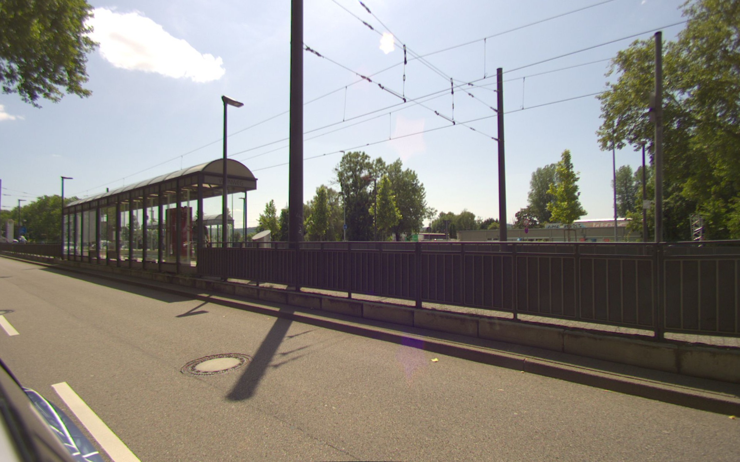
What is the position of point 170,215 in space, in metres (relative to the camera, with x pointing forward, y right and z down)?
(11.90, -6.00, -0.42)

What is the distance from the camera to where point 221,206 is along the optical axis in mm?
10949

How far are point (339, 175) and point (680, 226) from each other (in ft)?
150

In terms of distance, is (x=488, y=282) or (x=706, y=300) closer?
(x=706, y=300)

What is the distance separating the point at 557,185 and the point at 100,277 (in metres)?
31.7

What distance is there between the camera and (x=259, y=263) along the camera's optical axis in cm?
833

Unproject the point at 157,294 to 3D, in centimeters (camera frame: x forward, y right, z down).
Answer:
(994, -535, 163)

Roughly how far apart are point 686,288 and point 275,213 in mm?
61844

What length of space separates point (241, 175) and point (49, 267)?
53.2ft

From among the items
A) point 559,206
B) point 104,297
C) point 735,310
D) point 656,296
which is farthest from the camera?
point 559,206

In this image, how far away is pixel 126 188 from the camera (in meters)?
15.3

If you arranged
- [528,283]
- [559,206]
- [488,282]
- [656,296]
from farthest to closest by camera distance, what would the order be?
[559,206] → [488,282] → [528,283] → [656,296]

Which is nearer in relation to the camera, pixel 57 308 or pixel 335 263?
pixel 335 263

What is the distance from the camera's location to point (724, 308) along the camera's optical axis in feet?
11.3

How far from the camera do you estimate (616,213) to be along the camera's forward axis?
27.1 metres

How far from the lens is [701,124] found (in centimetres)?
2096

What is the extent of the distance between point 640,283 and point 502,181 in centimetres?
1399

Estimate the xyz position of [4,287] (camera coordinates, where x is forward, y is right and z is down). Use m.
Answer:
(12.45, -11.66, 1.81)

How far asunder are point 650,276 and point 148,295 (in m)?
10.3

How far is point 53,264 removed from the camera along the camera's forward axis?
22.0 metres

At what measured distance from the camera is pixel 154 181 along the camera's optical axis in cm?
1288

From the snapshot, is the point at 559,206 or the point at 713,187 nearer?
the point at 713,187

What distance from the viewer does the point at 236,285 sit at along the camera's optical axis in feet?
28.7
